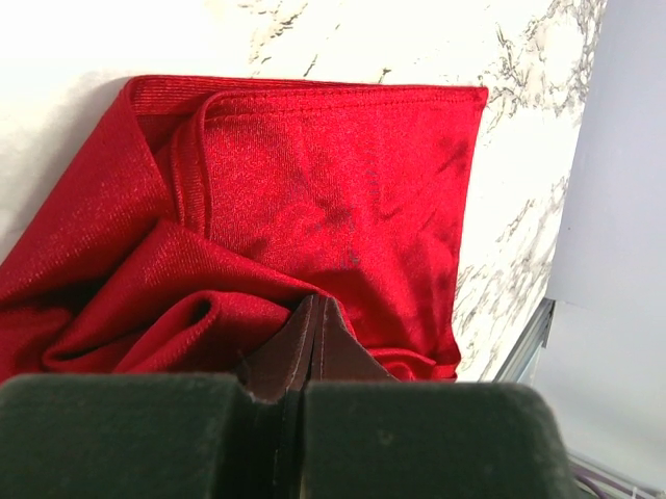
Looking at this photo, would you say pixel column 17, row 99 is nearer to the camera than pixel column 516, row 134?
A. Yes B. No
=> A.
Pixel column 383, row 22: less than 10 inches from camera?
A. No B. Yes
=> B.
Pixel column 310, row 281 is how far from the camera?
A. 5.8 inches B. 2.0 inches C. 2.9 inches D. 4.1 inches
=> A.
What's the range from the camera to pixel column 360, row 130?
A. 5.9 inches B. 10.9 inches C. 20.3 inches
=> A.
